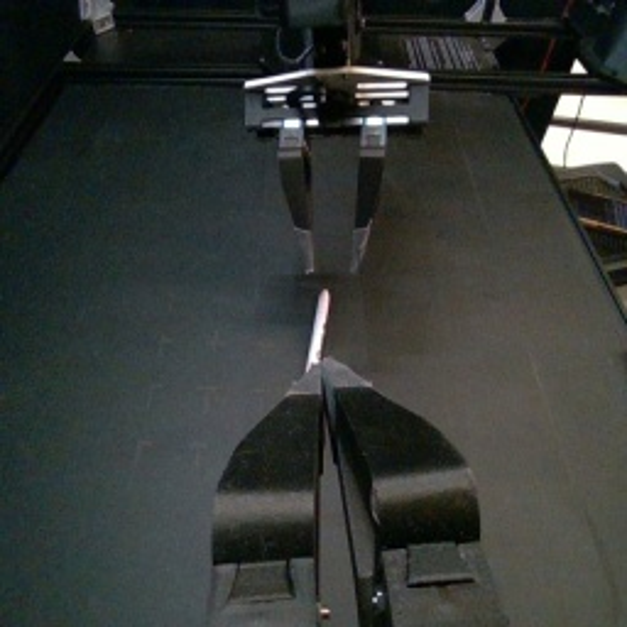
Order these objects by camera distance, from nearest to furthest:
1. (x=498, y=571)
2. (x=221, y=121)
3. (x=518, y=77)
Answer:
(x=498, y=571), (x=221, y=121), (x=518, y=77)

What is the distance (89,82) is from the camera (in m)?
0.607

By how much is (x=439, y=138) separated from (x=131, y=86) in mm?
482

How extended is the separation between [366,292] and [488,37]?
1.971ft

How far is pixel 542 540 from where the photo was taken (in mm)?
292

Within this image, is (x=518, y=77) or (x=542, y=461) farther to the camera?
(x=518, y=77)

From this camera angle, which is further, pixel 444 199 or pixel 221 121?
pixel 221 121

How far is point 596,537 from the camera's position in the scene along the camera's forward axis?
0.293 meters

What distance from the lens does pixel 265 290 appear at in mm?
405

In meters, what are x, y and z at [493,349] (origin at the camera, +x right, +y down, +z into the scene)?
(0.179, 0.023, 0.378)

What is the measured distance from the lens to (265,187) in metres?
0.489

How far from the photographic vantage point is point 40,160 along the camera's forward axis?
19.77 inches

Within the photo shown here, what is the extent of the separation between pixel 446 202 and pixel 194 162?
33.2 cm

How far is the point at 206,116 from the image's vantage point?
56.7 centimetres

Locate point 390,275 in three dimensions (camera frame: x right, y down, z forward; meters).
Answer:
(0.085, -0.035, 0.422)

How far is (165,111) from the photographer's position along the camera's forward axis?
56.9cm

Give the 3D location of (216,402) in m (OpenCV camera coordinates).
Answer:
(-0.085, 0.056, 0.339)

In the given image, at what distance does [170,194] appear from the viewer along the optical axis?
47.6cm

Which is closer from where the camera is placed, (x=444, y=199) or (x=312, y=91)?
(x=312, y=91)

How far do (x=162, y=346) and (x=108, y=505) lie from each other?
0.378ft

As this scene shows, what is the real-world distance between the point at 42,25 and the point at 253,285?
498 millimetres

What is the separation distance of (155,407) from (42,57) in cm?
51.2

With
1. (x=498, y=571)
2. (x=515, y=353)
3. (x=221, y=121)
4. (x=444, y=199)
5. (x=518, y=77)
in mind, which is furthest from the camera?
(x=518, y=77)
